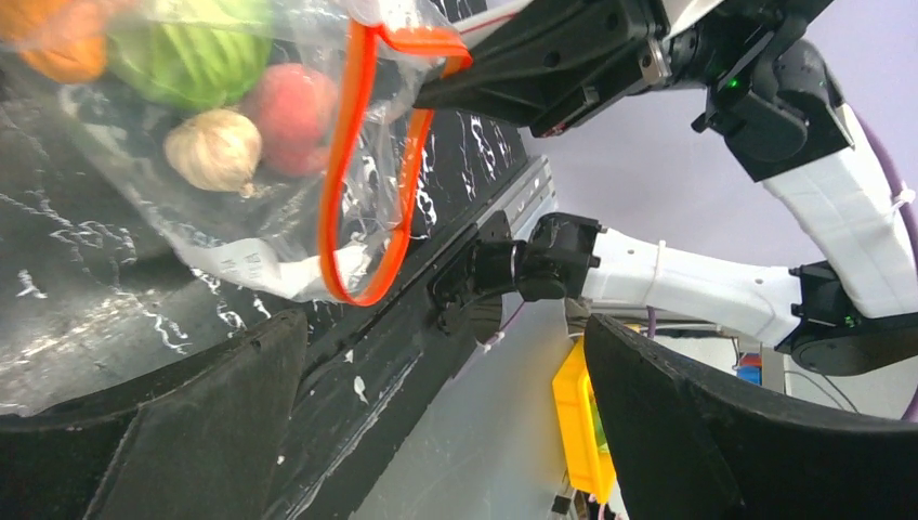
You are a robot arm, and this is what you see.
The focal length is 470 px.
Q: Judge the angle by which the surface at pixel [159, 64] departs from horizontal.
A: around 64°
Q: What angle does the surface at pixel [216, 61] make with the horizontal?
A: around 40°
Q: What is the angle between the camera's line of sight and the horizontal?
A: around 32°
